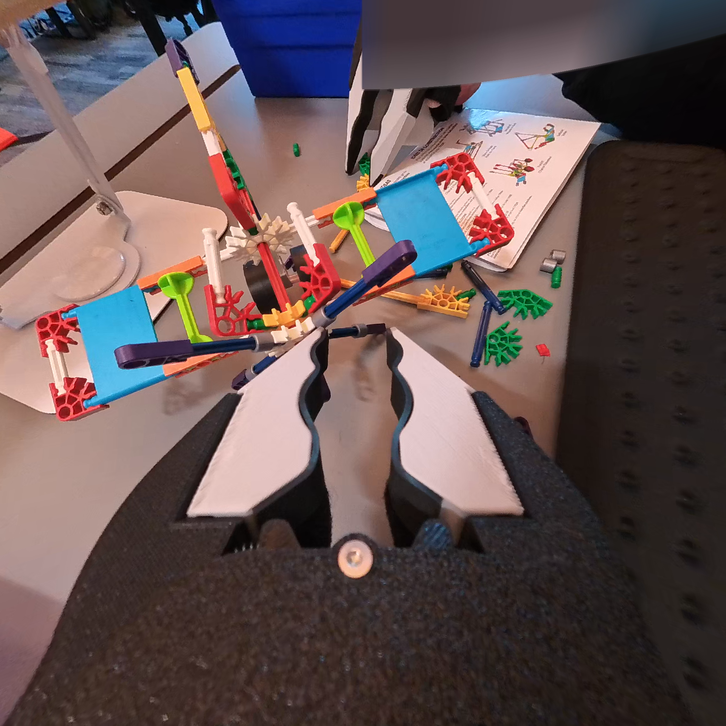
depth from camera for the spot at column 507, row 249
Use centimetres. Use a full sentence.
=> The spot at column 507, row 249 is at a depth of 24.1 centimetres.
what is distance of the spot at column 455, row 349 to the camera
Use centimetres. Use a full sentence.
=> Looking through the camera, the spot at column 455, row 349 is about 21.7 centimetres away.
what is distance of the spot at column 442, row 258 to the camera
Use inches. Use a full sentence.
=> The camera sees the spot at column 442, row 258 at a depth of 6.3 inches.
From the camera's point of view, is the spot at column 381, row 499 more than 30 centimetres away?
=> No.
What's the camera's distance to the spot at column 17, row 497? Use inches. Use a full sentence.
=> Measured from the camera, the spot at column 17, row 497 is 7.7 inches away.
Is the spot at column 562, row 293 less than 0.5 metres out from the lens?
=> Yes.
